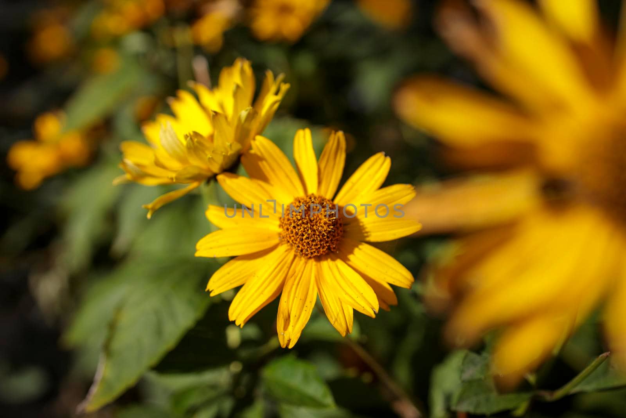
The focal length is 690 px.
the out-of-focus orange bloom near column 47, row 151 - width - 0.05 meters
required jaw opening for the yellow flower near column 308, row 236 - 0.07 meters
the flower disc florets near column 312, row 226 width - 0.02 meters
